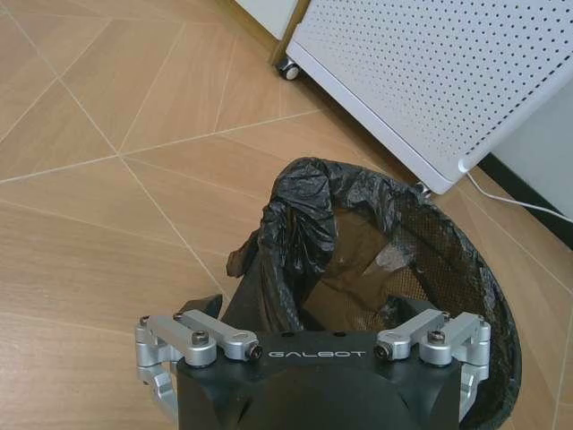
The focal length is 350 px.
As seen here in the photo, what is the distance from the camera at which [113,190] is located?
524 mm

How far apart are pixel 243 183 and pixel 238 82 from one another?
0.341 meters

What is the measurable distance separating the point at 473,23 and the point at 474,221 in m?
0.489

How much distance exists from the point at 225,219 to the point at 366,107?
475 millimetres

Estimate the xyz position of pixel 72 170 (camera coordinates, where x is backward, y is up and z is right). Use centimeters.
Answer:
(-51.5, 7.3, -31.6)

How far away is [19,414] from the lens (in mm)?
330

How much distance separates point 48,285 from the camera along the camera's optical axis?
0.407 meters

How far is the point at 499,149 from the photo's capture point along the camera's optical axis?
1122mm

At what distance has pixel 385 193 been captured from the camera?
349 mm

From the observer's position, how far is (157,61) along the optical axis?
0.771 meters

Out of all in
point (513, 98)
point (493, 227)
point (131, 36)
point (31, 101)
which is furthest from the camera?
point (493, 227)

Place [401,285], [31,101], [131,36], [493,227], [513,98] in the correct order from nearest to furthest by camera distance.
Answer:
[401,285], [31,101], [513,98], [131,36], [493,227]

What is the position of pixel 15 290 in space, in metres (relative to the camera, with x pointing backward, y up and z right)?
(-0.390, -0.078, -0.303)

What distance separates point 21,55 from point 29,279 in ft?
1.456

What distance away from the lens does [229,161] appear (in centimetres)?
67.3

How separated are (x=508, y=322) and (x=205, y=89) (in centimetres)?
71.9

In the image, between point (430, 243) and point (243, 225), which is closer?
point (430, 243)

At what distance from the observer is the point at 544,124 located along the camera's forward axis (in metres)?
1.020

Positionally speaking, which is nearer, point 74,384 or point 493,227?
point 74,384

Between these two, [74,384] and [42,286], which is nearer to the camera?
[74,384]

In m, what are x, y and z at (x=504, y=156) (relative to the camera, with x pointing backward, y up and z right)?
(-1.114, 0.203, 0.688)

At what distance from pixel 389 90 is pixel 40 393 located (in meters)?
0.801

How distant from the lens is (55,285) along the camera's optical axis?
16.15 inches
